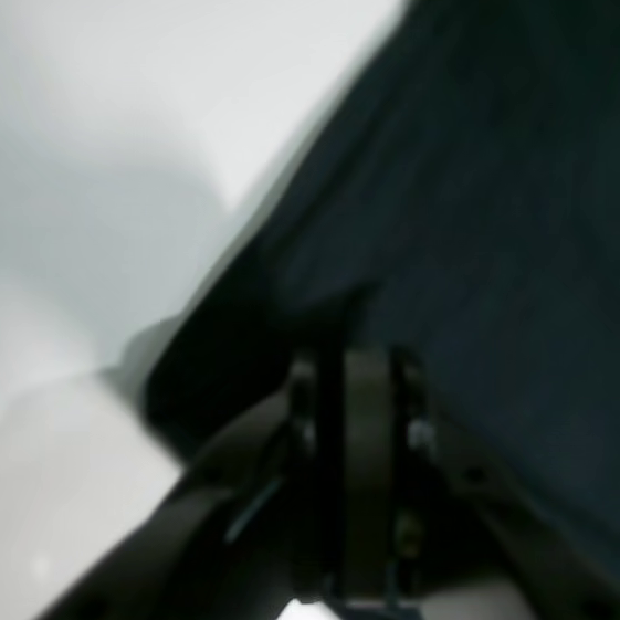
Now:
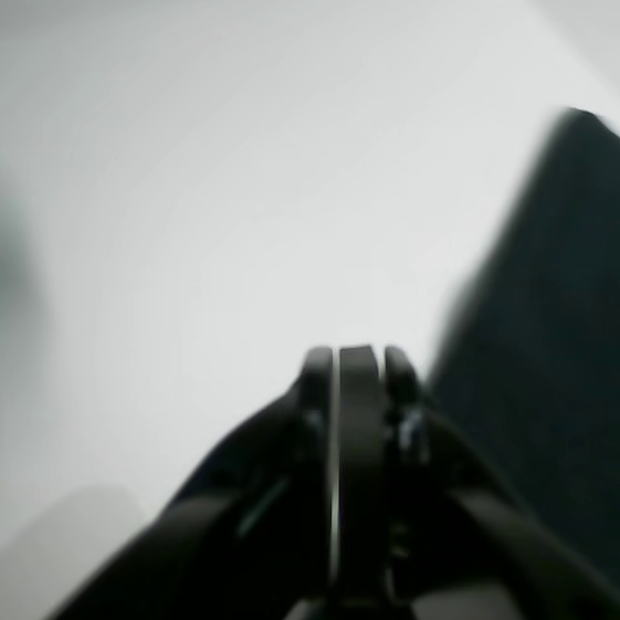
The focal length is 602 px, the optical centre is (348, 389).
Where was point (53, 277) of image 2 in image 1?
out of view
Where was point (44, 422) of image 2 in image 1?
out of view
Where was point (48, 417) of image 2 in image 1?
out of view
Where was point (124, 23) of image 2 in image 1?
out of view
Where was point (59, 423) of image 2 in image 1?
out of view
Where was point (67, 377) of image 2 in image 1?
out of view
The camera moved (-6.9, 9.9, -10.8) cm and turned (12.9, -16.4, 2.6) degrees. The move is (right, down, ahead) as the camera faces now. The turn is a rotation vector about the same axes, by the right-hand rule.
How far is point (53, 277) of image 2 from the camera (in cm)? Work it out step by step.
Same point in image 1: out of view, so can't triangulate
Depth by eye ~ 25.9 cm
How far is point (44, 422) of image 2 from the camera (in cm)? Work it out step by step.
Same point in image 1: out of view, so can't triangulate
Depth by eye ~ 24.6 cm
